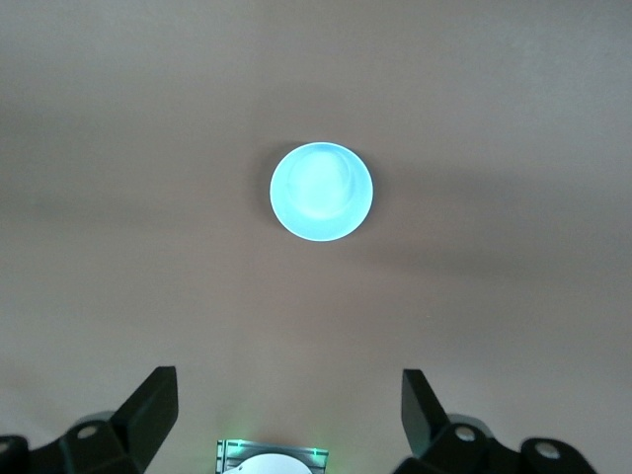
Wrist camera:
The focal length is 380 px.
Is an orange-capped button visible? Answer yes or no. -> No.
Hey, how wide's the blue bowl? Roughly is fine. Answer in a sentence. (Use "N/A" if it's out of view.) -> Side to side, the width of the blue bowl is about 5 inches.
